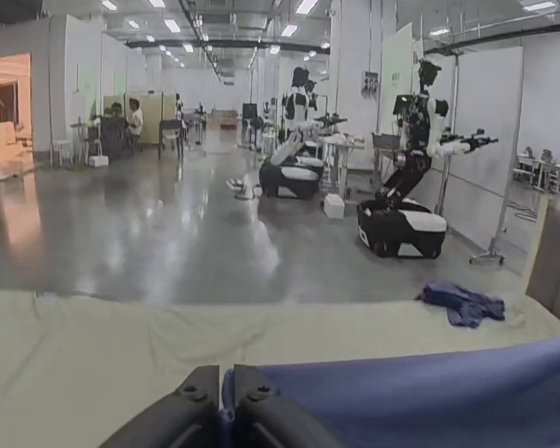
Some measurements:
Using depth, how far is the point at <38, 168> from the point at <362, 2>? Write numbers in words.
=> six hundred seventy-three centimetres
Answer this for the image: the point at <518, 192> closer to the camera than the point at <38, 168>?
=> yes
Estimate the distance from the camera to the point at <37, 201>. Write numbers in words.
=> three hundred thirty-eight centimetres
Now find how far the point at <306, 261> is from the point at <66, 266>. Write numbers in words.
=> one hundred seventy-three centimetres
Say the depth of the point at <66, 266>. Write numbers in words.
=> two hundred seven centimetres
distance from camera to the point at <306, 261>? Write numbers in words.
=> two hundred fifty-three centimetres
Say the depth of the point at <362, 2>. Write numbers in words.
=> five hundred thirty-four centimetres
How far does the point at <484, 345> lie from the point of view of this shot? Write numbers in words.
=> eighty-seven centimetres
